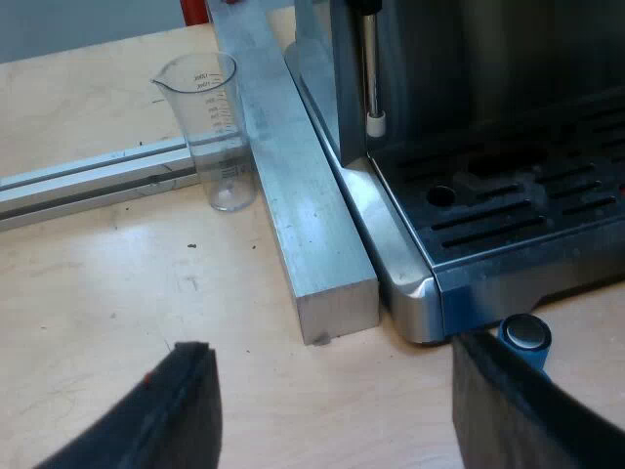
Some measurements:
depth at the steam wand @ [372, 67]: 0.37m
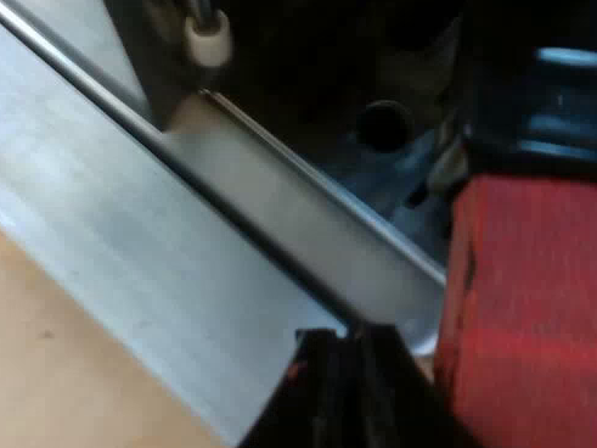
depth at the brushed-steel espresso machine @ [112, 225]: 0.24m
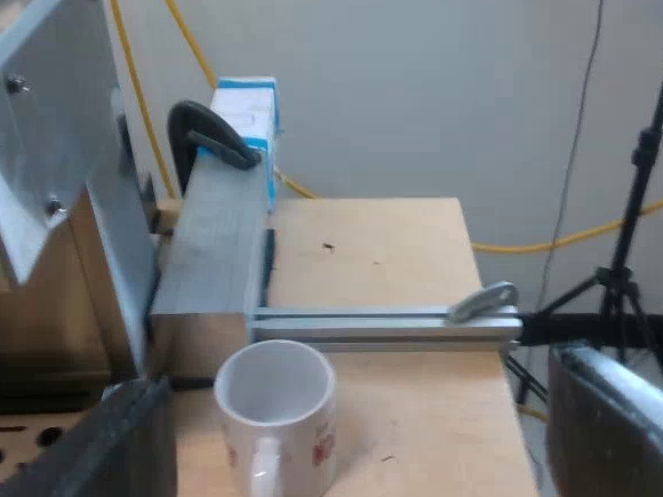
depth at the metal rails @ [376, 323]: 0.60m
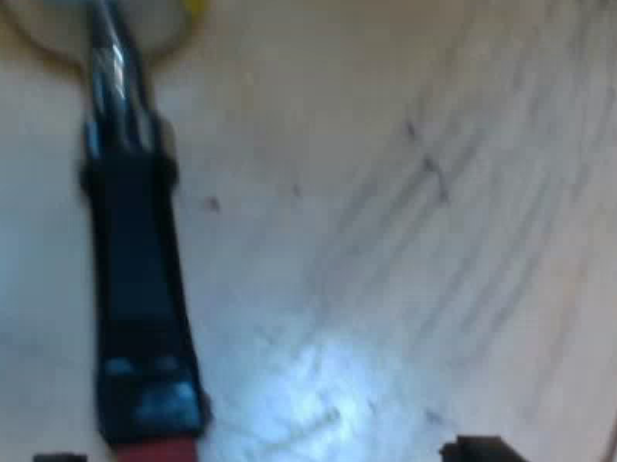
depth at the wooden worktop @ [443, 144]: 0.27m
